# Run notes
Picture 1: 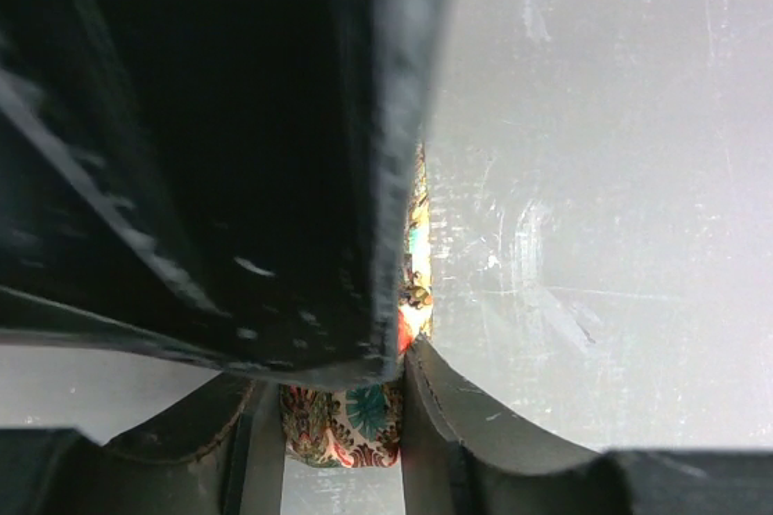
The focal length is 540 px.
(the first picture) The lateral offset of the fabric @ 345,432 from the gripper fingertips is 0.001m to the right.
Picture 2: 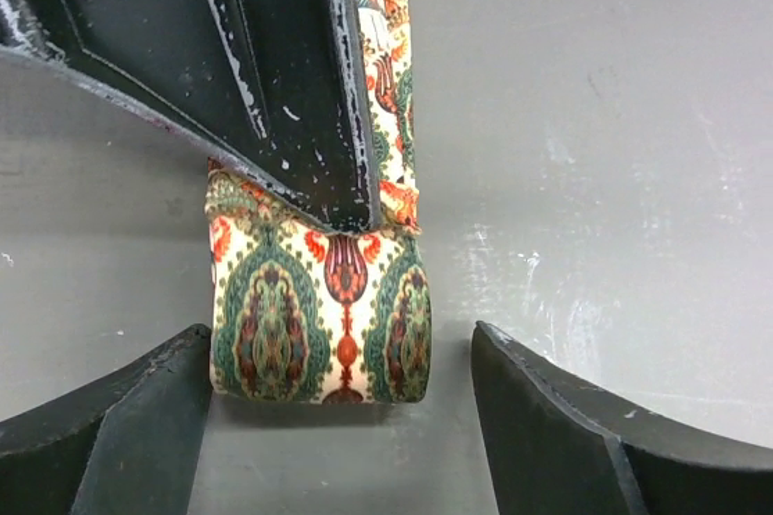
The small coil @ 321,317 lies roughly 0.029m from the fingertips.
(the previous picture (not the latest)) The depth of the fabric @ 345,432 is 0.127m.
